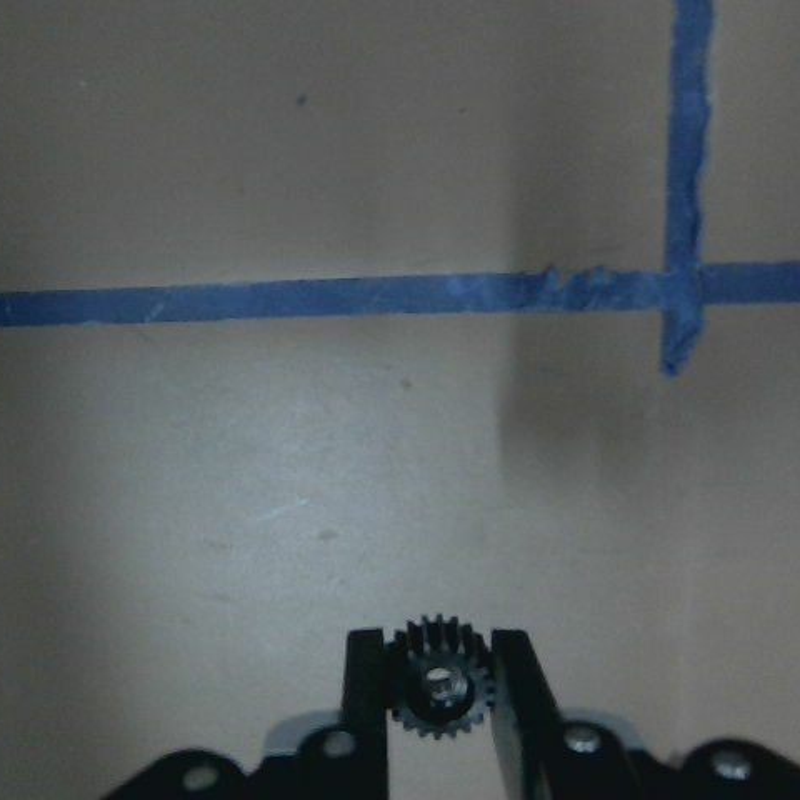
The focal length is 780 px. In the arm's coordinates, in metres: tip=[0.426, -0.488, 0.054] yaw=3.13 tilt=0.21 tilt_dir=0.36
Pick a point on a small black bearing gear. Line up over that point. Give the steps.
Small black bearing gear: pixel (440, 684)
Spot straight below the gripper: (437, 679)
Gap right in the image ~ 0.002 m
Gap up in the image ~ 0.003 m
Image right, in the arm's axes = (cos(yaw), sin(yaw)) = (cos(3.13), sin(3.13)) = (-1.000, 0.012)
Image up, in the arm's axes = (-sin(yaw), cos(yaw)) = (-0.012, -1.000)
Move = gap right * image right + gap up * image up = 0.002 * (-1.000, 0.012) + 0.003 * (-0.012, -1.000) = (-0.002, -0.003) m
Target = tip + move = (0.426, -0.488) + (-0.002, -0.003) = (0.424, -0.491) m
Length of the move = sqrt((-0.002)**2 + (-0.003)**2) = 0.004 m
Lined up before the move (within 0.02 m)? 0.004 < 0.02, so yes
